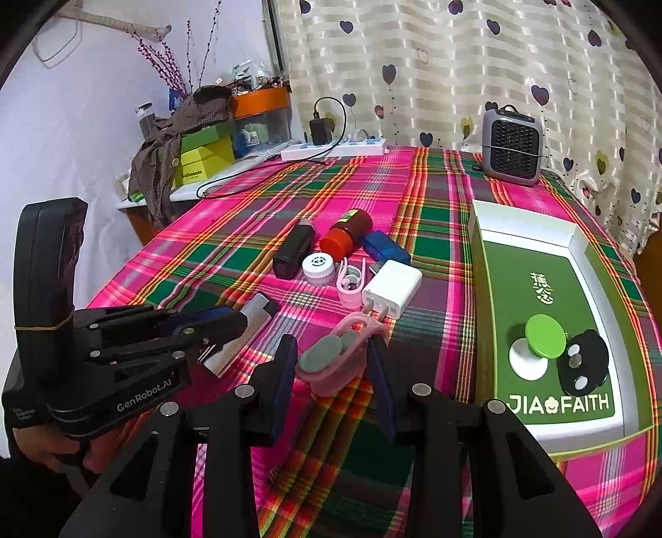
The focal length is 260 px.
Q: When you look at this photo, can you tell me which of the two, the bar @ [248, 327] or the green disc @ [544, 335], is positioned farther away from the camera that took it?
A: The bar.
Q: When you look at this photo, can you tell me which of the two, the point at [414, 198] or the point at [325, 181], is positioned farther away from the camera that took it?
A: The point at [325, 181].
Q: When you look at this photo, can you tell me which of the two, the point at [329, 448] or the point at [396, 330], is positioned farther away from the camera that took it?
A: The point at [396, 330].
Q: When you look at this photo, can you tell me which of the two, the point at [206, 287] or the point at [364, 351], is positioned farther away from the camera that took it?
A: The point at [206, 287].
